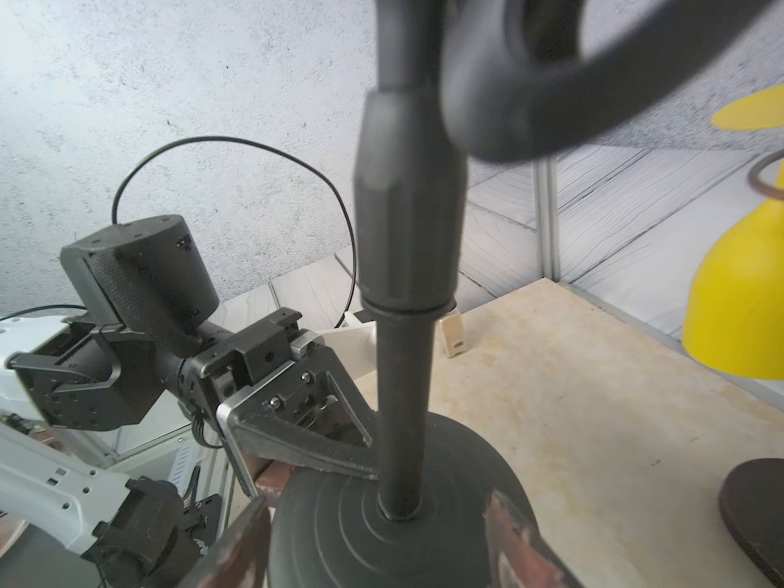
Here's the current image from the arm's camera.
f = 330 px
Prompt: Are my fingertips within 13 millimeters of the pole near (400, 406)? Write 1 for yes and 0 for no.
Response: 0

